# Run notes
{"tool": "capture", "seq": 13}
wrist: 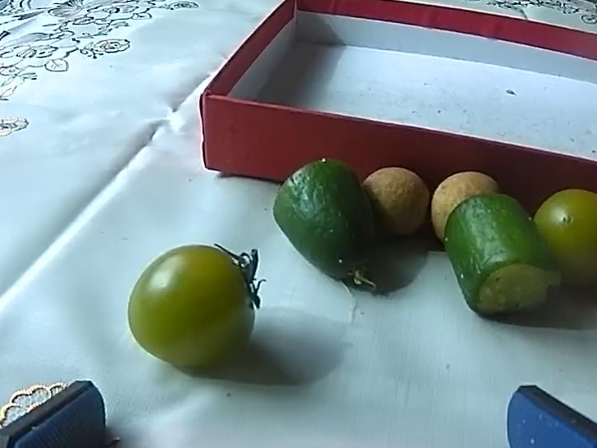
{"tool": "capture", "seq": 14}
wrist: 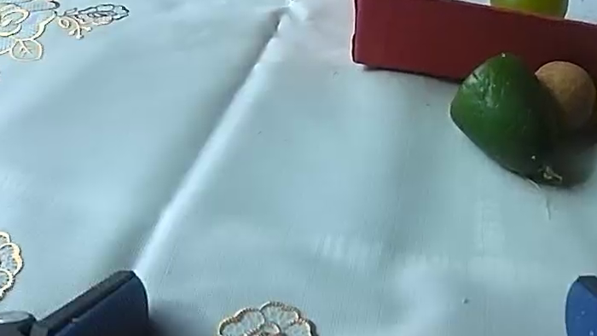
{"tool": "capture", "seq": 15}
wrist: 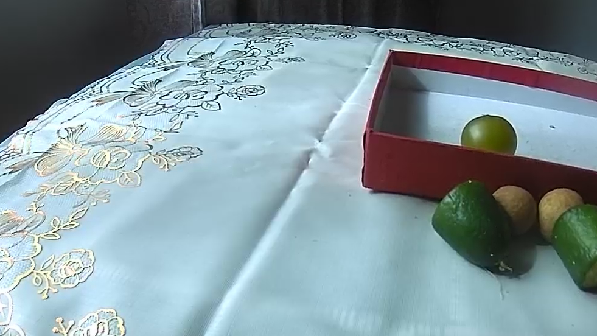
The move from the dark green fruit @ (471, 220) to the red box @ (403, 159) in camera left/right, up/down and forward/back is 2.6 cm to the left, 3.2 cm up and 3.6 cm forward.
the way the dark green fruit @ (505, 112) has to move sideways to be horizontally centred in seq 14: left.
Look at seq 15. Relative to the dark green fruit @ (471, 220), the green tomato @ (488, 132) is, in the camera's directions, 2.7 cm to the right, 5.3 cm up and 5.8 cm forward.
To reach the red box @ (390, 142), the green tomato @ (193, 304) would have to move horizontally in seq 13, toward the right.
